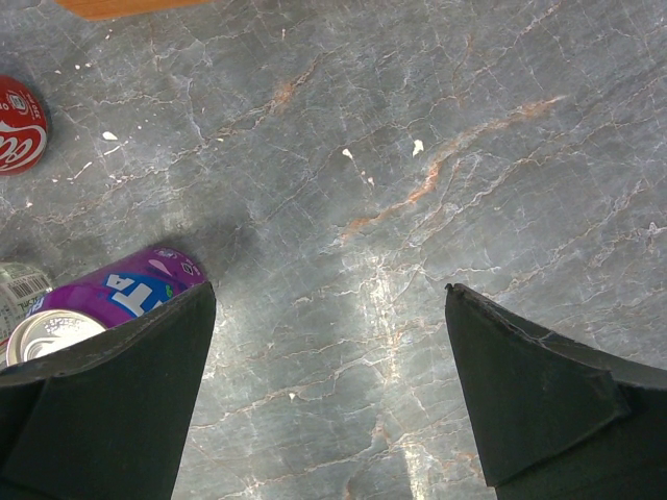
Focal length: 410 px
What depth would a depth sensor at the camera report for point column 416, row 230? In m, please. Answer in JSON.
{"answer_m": 0.286}
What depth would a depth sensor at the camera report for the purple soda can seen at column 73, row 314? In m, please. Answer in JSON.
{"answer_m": 0.178}
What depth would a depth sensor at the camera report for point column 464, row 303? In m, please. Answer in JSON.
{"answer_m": 0.126}
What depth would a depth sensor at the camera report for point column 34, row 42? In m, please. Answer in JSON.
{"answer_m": 0.260}
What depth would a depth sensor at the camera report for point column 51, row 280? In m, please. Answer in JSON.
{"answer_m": 0.294}
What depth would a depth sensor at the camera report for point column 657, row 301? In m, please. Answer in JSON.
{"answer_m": 0.296}
